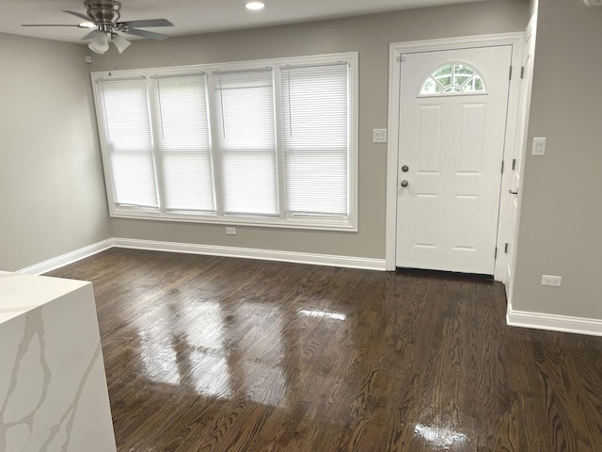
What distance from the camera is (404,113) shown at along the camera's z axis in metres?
3.94

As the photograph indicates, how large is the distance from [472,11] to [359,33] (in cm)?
96

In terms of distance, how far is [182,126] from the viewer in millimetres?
4812

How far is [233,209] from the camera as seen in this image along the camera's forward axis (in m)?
4.87

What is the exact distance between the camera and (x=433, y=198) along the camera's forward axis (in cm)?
405

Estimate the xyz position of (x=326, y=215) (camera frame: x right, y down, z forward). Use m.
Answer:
(0.27, -0.11, 4.49)

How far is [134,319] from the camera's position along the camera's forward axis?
345 centimetres

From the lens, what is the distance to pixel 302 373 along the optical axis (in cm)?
265

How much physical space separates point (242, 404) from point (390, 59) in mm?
3119

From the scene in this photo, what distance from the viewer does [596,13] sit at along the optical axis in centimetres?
262

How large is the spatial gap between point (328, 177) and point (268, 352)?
206 cm

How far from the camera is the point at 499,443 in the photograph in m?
2.04

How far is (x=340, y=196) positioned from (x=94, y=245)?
3117mm

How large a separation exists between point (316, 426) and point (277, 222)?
2731 mm

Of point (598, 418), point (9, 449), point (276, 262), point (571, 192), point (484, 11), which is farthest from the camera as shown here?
point (276, 262)

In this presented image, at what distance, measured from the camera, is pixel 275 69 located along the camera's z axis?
14.0 feet

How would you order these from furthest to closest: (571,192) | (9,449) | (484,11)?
(484,11)
(571,192)
(9,449)

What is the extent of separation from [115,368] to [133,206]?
2972 millimetres

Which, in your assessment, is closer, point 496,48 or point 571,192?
point 571,192

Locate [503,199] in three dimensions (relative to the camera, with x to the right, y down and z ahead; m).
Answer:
(1.81, -0.24, 3.83)

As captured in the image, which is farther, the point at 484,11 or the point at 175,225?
the point at 175,225

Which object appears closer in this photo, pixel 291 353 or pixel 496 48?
pixel 291 353

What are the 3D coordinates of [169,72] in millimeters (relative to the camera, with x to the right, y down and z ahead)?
(-1431, -1677, 4672)
